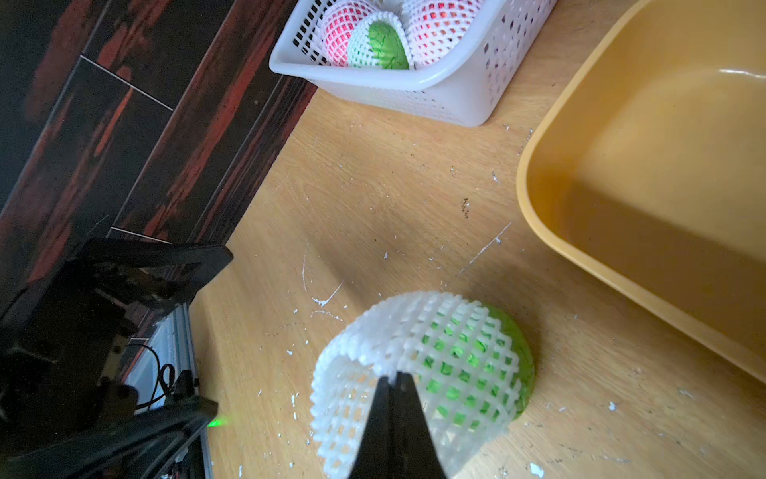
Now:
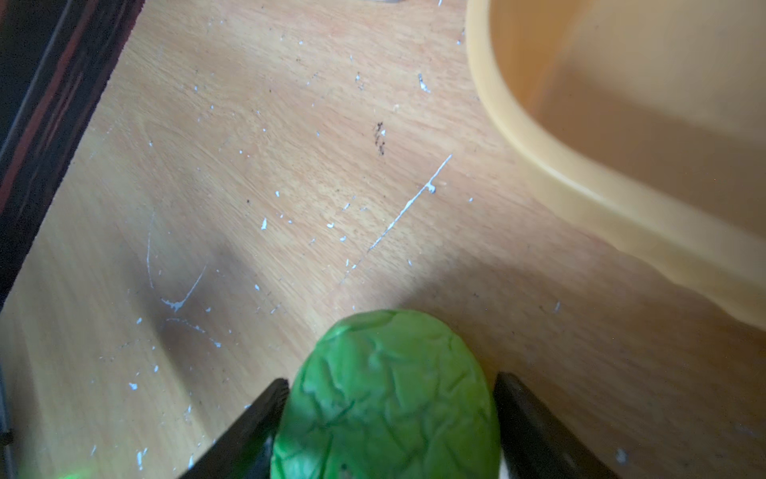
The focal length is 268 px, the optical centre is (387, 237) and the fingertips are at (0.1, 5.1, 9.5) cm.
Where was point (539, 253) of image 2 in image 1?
[565, 284]
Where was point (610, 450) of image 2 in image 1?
[604, 402]
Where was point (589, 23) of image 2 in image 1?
[599, 152]
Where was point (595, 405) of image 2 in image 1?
[596, 375]
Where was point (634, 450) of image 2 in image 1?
[619, 403]
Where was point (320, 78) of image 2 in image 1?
[427, 168]
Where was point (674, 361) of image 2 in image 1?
[646, 352]
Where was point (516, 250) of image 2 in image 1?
[551, 282]
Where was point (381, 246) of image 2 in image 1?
[464, 274]
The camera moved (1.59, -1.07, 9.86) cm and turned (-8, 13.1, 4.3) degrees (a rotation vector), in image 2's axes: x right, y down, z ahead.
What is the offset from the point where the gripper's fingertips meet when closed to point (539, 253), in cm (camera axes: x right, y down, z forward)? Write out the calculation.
Match in image 1: (565, 284)
Lens distortion: small
With the camera's turn undone = (565, 284) rotated by (8, -13.1, -4.3) degrees = (487, 233)
Shift in x = 487 - 539 = -52 px
Pixels from centre = 487 - 387 = 100 px
Depth = (focal length · move right - pixels from centre · move ahead) / shift = (268 · 1.59 - 100 · 9.86) / (-52) = (426.12 - 986) / (-52) = -559.88 / (-52) = 10.8 cm
Right of the camera = (x - centre x) · depth / focal length = (539 - 387) · 10.8 / 268 = 6.1 cm
Down from the camera = (y - centre y) · depth / focal length = (253 - 237) · 10.8 / 268 = 0.6 cm
Offset = (right, down, depth) - fingertips = (6.1, 0.6, 10.8) - (0.1, 5.1, 9.5) = (6.0, -4.5, 1.3) cm
Between the fingers? no
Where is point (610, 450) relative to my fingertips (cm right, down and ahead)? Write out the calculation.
Match in image 1: (604, 402)
Lens distortion: small
With the camera's turn undone = (604, 402) rotated by (8, -13.1, -4.3) degrees = (516, 325)
Shift in y = 325 - 450 = -125 px
Pixels from centre = 325 - 237 = 88 px
Depth = (focal length · move down - pixels from centre · move ahead) / shift = (268 · (-1.07) - 88 · 9.86) / (-125) = (-286.76 - 867.68) / (-125) = -1154.44 / (-125) = 9.2 cm
Right of the camera ≈ 7.6 cm
Down from the camera ≈ 6.8 cm
Offset = (right, down, depth) - fingertips = (7.6, 6.8, 9.2) - (0.1, 5.1, 9.5) = (7.5, 1.7, -0.3) cm
Between the fingers? no
